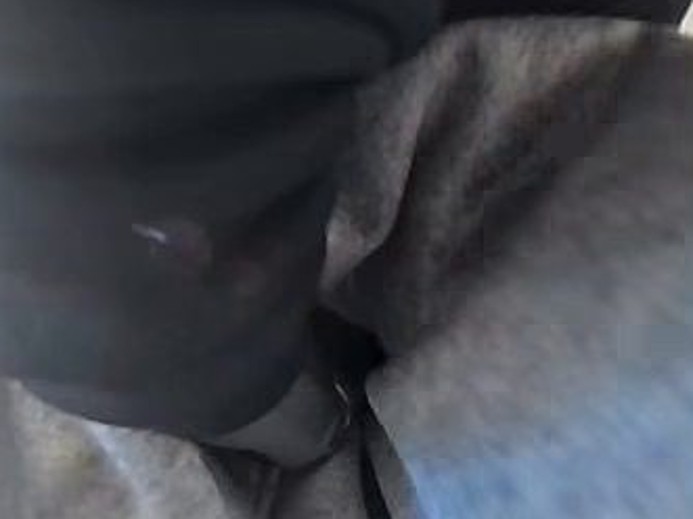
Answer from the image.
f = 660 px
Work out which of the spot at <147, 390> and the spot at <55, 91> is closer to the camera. the spot at <55, 91>
